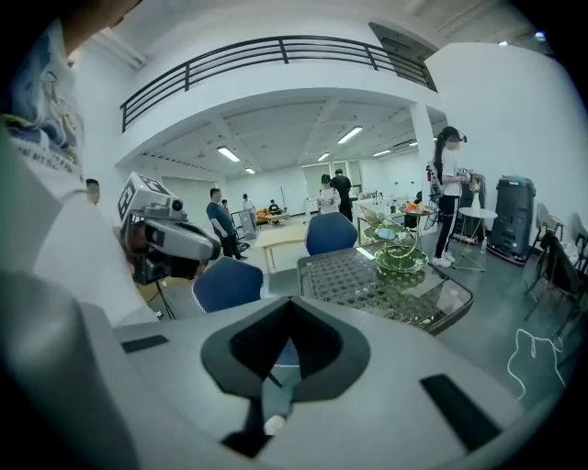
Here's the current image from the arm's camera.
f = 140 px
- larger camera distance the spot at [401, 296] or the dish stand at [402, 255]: dish stand at [402, 255]
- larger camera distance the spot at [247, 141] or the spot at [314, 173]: spot at [314, 173]
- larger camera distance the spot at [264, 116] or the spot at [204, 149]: spot at [204, 149]
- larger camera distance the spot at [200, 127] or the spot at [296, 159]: spot at [296, 159]
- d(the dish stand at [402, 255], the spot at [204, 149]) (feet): 13
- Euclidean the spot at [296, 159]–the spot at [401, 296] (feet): 18
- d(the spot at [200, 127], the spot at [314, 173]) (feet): 14
